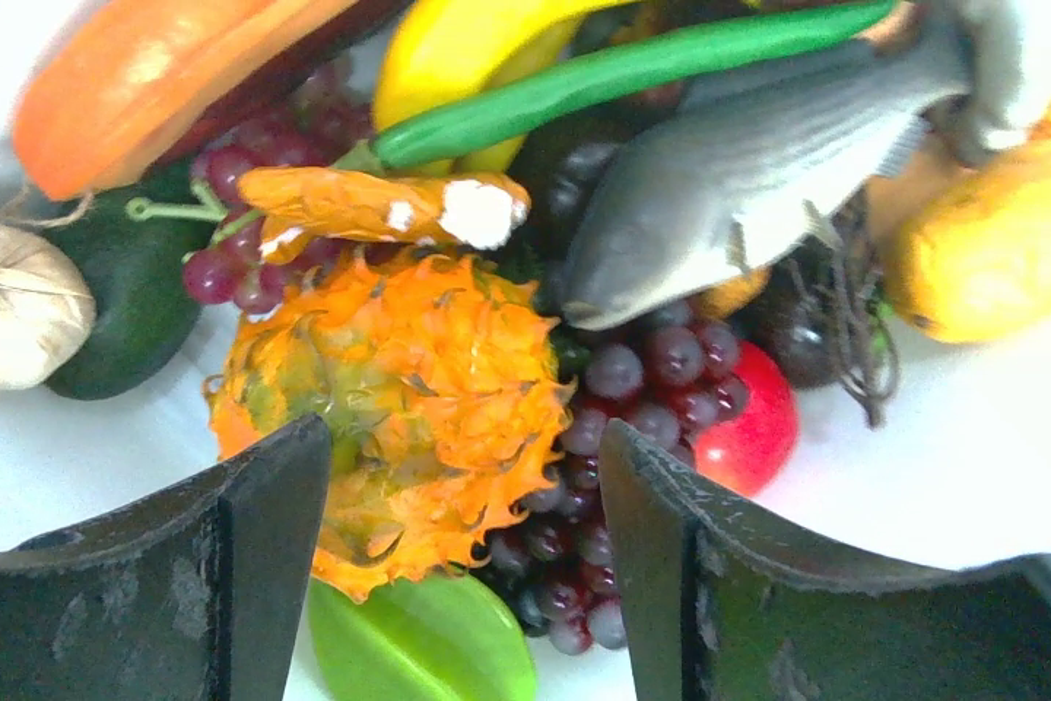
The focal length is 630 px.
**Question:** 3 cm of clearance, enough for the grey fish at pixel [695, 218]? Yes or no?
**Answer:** no

